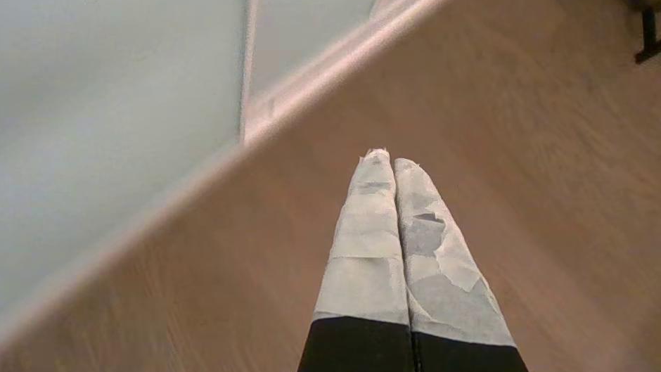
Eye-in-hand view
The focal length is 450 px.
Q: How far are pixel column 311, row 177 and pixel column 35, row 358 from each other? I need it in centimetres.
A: Estimated: 58 cm.
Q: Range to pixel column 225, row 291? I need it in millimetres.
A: Its depth is about 861 mm.
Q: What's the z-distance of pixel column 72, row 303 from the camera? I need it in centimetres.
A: Approximately 77 cm.
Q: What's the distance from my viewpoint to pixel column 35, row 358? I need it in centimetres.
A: Looks like 75 cm.
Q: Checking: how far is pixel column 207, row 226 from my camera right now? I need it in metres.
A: Maybe 0.89 m.
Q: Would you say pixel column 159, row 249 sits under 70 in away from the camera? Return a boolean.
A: True
